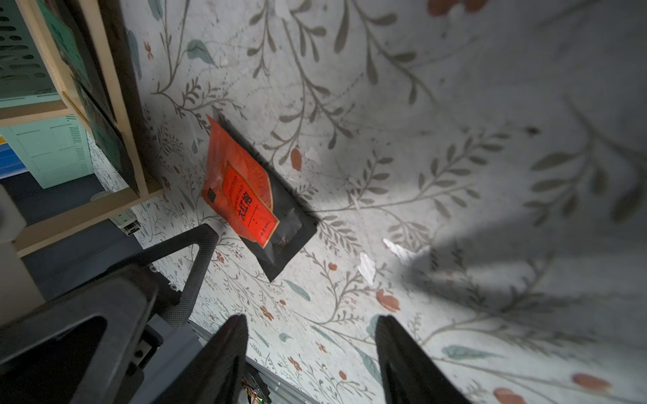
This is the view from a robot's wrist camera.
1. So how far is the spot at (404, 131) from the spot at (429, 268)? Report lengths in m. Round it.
0.05
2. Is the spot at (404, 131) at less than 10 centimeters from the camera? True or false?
true
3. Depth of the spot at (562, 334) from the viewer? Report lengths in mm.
73
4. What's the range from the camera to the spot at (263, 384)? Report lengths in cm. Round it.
38
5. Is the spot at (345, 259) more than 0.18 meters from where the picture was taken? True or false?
false
